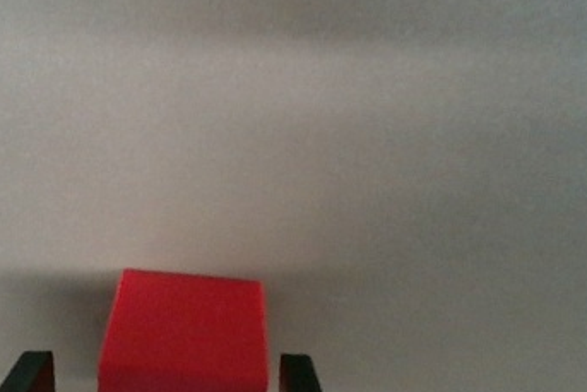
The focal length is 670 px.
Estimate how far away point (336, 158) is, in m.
0.15
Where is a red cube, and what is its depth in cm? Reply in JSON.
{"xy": [182, 380], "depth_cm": 12.9}
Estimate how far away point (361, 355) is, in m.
0.17
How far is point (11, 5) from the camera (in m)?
0.14
